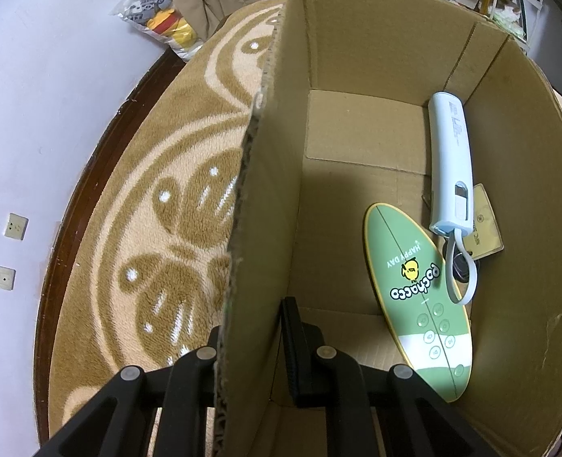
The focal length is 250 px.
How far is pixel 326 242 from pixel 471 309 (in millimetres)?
115

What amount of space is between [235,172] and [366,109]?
116 millimetres

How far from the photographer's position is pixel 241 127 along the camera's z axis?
208mm

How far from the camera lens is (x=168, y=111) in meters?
0.239

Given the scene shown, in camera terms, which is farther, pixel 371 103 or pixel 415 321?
pixel 371 103

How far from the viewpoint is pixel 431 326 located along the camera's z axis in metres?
0.125

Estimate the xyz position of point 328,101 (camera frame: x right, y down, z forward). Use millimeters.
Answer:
(39, -100, 176)

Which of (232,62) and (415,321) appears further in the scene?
(232,62)

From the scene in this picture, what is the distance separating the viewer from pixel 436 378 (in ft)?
0.371

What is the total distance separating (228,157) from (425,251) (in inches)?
6.50

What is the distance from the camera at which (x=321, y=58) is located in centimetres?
14.5

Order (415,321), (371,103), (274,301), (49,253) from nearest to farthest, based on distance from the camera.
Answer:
(274,301) → (415,321) → (371,103) → (49,253)

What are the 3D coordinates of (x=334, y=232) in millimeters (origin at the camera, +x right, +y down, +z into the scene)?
(33, 2, 152)

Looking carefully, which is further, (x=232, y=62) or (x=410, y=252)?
(x=232, y=62)

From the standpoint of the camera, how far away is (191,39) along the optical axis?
0.707 metres

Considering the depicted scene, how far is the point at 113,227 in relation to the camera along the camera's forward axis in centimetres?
20.6

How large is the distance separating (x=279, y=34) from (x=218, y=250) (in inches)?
5.62

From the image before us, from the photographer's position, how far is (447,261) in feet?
0.416

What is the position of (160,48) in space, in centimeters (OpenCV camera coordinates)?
(-50.5, -80.3, 78.6)

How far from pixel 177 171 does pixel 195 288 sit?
106 millimetres

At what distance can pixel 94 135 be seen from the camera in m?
0.717

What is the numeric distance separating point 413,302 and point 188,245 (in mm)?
165

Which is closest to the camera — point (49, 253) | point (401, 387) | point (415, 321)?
point (401, 387)
